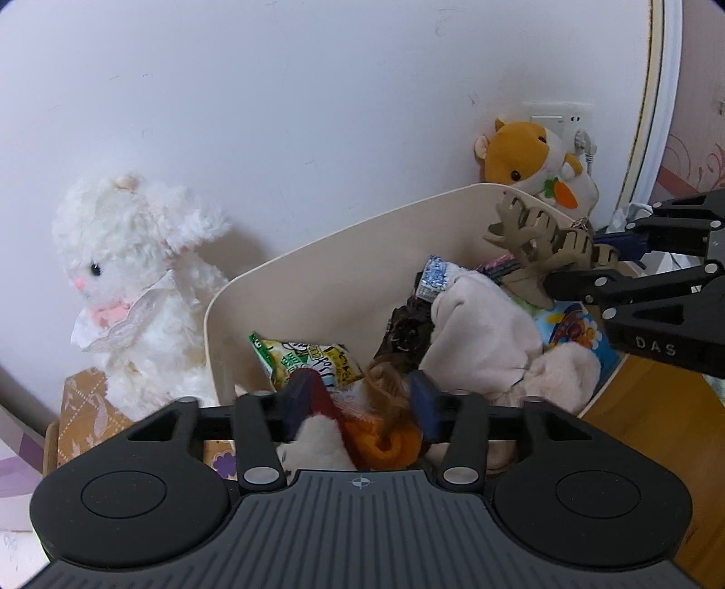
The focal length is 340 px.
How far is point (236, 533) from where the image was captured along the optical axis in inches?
1.64

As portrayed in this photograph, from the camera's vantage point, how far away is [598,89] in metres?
0.360

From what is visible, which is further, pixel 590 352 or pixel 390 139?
pixel 390 139

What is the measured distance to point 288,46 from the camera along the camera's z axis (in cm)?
22.1

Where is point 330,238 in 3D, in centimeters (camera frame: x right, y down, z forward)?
(-2.4, -4.4, 25.7)

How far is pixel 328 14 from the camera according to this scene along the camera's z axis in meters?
0.211

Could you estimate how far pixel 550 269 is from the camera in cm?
17.5

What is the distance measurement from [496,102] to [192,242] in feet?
1.172

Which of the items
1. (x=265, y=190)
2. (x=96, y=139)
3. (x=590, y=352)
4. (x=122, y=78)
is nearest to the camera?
(x=590, y=352)

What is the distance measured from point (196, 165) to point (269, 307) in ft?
0.476

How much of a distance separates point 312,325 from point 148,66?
0.884 feet

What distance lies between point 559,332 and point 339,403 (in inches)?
5.79

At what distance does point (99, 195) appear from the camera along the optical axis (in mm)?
171

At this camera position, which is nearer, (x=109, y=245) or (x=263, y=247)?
(x=109, y=245)

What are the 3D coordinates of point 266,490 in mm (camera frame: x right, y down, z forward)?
(-18, 37, 56)

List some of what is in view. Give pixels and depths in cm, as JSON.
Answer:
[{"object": "patterned box", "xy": [86, 408], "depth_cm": 29.0}, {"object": "taupe clip", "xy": [539, 245], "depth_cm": 17.2}, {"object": "small brown hair clip", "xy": [385, 392], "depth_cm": 19.2}, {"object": "cream bin", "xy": [340, 254], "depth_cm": 26.9}, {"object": "white plush rabbit", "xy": [132, 290], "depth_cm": 19.8}]

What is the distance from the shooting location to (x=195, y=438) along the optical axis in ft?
0.241

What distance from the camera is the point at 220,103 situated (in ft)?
0.762
